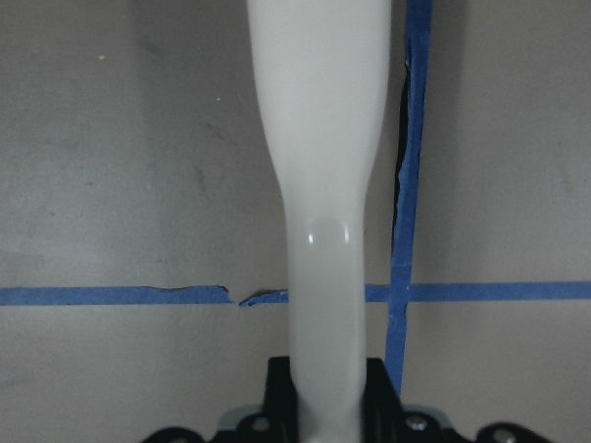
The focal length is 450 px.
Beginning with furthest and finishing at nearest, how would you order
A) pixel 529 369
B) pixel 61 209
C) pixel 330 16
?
1. pixel 529 369
2. pixel 61 209
3. pixel 330 16

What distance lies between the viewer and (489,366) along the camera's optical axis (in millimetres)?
239

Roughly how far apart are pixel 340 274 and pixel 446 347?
0.435ft

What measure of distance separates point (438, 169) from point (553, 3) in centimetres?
7.7

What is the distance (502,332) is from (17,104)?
25.1cm

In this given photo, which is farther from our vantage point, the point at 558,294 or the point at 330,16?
the point at 558,294

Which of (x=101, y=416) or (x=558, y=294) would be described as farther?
(x=101, y=416)

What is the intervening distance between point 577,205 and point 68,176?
0.759 ft

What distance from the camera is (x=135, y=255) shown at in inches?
8.53

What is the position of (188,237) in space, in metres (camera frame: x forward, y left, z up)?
(0.213, 0.050, -0.008)

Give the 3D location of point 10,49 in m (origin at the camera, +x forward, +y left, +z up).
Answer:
(0.184, 0.117, 0.070)

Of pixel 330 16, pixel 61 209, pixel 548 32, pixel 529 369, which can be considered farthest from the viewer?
pixel 529 369

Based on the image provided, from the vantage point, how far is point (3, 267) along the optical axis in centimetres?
21.9

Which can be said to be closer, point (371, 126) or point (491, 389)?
point (371, 126)

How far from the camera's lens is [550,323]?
0.752 ft

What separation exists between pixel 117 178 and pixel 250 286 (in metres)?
0.080

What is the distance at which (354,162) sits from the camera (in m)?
0.127

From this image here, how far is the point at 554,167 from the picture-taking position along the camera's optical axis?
0.656 feet

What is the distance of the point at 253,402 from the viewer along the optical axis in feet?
0.814

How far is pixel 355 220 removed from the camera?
131mm

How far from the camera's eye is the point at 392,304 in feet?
0.739

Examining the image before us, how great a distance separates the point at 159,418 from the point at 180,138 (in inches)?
6.25

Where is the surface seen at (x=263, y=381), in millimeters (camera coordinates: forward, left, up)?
(243, 17, -86)
